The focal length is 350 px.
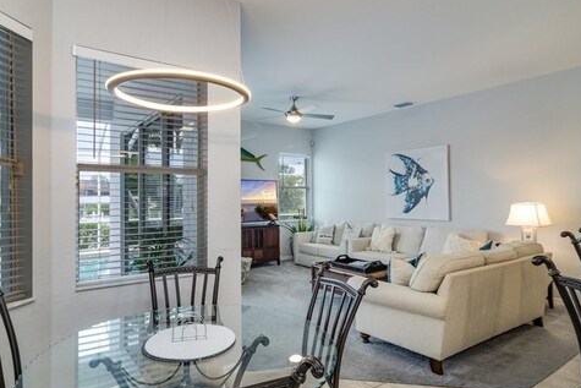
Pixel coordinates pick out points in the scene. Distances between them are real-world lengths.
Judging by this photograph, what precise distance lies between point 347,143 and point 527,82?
3360 mm

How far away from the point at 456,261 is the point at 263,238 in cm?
457

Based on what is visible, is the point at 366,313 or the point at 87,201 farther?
the point at 366,313

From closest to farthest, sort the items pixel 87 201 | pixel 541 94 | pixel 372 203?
1. pixel 87 201
2. pixel 541 94
3. pixel 372 203

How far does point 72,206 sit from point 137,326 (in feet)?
2.97

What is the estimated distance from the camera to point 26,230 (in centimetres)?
202

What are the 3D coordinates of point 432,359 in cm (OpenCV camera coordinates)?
(113, 132, 284)

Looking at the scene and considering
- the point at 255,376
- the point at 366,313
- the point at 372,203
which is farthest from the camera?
the point at 372,203

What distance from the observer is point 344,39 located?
3.74m

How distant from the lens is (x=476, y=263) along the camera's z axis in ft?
10.0

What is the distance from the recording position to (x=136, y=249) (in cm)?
248

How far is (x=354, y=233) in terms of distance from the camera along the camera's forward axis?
6843 millimetres

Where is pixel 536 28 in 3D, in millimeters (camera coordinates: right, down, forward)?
(2431, -1638, 3600)

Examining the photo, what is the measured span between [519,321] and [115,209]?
3831 millimetres

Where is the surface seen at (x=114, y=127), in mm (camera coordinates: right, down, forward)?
(-1242, -464, 2403)

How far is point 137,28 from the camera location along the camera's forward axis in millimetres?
2461

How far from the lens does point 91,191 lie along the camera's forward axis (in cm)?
232

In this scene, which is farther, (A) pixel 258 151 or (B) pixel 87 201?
(A) pixel 258 151

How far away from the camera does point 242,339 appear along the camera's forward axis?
1.81 metres

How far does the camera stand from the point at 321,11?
3.17 metres

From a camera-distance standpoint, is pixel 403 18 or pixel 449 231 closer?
pixel 403 18

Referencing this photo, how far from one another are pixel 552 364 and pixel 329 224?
511cm

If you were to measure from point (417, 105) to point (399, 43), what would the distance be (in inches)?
111
